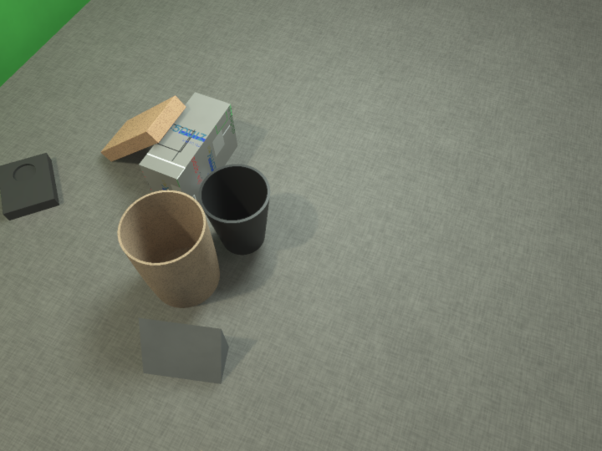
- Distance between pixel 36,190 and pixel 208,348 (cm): 32
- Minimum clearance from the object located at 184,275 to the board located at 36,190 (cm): 16
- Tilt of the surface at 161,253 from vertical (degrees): 5
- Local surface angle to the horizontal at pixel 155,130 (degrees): 49
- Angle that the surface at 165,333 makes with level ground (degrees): 56
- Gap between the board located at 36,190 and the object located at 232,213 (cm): 21
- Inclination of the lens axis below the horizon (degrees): 59
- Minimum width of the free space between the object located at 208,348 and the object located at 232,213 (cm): 10
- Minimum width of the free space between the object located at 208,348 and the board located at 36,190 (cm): 23
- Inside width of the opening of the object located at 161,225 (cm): 8
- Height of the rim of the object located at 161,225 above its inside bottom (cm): 12
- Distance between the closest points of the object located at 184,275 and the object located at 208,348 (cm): 3
